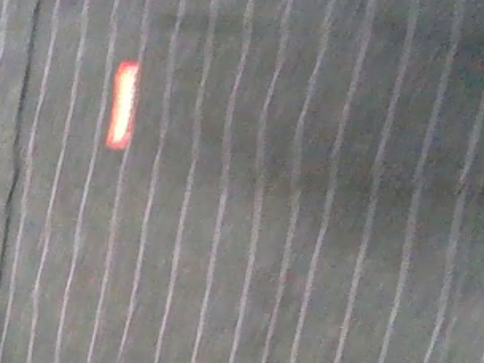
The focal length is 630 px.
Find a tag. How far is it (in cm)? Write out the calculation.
Position in the image: (123, 104)
Endpoints: (117, 148), (129, 61)
Size in the image = √((129 − 117)² + (148 − 61)²) = 88 px
True size ≈ 2.9 cm
Depth = focal length × true size / size in the image = 630 × 2.9 / 88 = 20.8 cm
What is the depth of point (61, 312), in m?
0.206
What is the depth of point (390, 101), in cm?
17.0
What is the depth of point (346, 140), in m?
0.175
